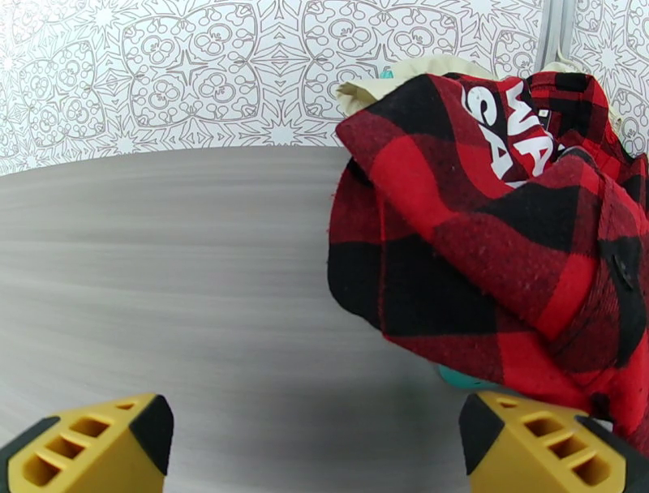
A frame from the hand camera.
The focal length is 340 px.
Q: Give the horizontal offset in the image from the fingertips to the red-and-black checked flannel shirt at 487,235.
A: 45 mm right
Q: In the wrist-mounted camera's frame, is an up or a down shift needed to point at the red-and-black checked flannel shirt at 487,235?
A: up
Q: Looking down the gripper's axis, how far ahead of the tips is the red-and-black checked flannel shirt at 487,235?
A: 24 mm
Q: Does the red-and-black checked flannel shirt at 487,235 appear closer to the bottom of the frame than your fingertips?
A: no
